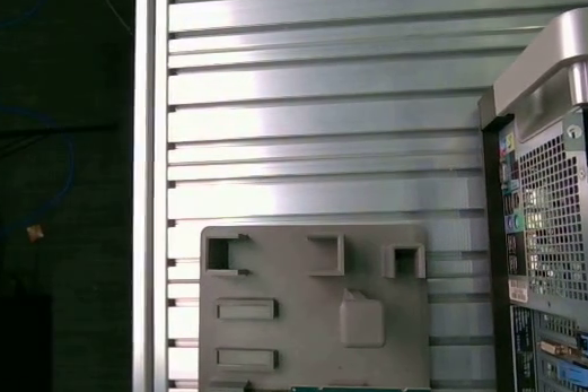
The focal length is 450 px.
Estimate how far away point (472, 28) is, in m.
0.440
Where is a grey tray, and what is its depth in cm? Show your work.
Position in the image: (314, 306)
Endpoints: (199, 334), (429, 334)
Size in pixels = 429 - 199 = 230 px
Real size ≈ 21.9 cm
Distance = focal length * real size / size in pixels = 450 * 21.9 / 230 = 42.8 cm
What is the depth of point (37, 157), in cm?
141.1
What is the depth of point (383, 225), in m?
0.429
